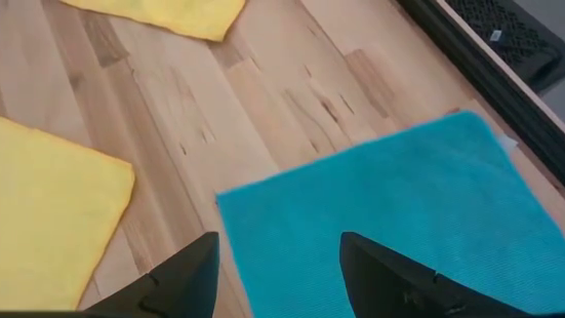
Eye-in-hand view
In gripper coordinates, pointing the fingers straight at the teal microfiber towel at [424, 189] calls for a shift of 6.3 inches right and 2.4 inches down.
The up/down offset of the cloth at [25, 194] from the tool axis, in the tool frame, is 3.2 inches down.
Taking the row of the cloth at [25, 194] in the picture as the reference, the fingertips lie below it.
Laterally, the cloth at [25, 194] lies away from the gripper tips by 10.3 inches left.
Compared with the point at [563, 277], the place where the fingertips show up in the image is higher.
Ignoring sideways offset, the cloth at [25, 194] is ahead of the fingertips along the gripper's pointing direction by 9.8 inches.
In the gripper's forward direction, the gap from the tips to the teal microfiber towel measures 8.2 inches.
